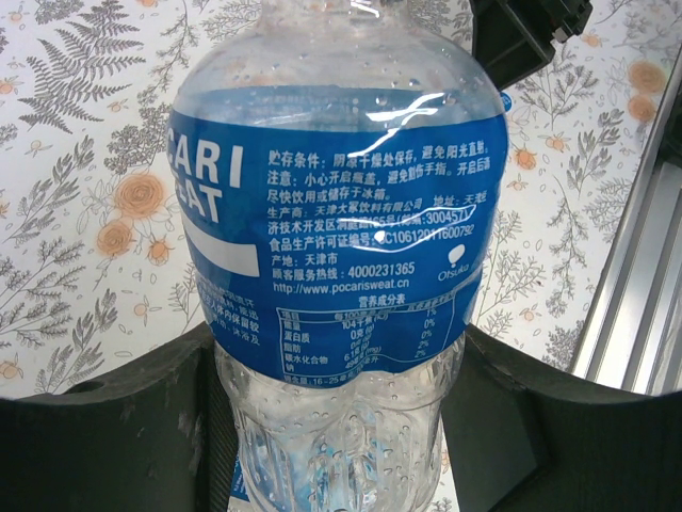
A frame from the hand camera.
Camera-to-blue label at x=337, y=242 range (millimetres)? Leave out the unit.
61
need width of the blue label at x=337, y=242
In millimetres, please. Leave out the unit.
52
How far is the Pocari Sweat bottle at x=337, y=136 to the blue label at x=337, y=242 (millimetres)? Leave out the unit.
15
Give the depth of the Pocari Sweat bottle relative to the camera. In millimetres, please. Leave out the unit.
56
